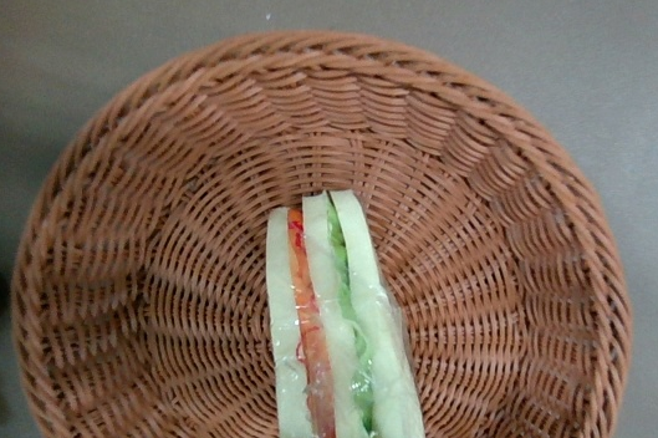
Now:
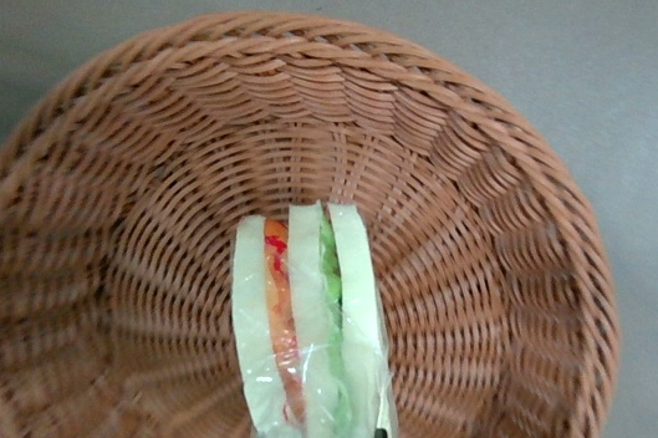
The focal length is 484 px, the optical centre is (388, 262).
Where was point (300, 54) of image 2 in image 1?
[319, 66]
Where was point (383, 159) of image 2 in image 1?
[398, 161]
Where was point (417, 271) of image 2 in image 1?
[434, 264]
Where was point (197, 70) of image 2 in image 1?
[226, 87]
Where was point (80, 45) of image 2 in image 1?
[116, 74]
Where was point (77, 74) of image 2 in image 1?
[120, 97]
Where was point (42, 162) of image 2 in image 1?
[89, 178]
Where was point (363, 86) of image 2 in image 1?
[378, 92]
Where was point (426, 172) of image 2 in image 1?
[438, 171]
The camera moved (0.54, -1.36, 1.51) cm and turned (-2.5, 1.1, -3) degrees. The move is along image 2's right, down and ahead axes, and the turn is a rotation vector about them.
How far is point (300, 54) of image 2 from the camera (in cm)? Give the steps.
In image 1: (319, 66)
Lens distortion: small
Without the rotation = (319, 66) rotated by (2.5, -1.1, 3) degrees = (319, 37)
Parallax in x = 319 - 300 = 19 px
Pixels from centre = 319 - 388 = -69 px
Depth = (focal length * move right - pixels from centre * move ahead) / parallax = (484 * 0.54 - (-69) * 1.51) / 19 = (261.36 - (-104.19)) / 19 = 365.55 / 19 = 19.2 cm
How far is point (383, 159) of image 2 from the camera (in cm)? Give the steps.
In image 1: (398, 161)
Lens distortion: small
Without the rotation = (398, 161) rotated by (2.5, -1.1, 3) degrees = (395, 139)
Parallax in y = 139 - 159 = -20 px
Pixels from centre = 139 - 262 = -123 px
Depth = (focal length * move down - pixels from centre * move ahead) / parallax = (484 * (-1.36) - (-123) * 1.51) / (-20) = (-658.24 - (-185.73)) / (-20) = -472.51 / (-20) = 23.6 cm
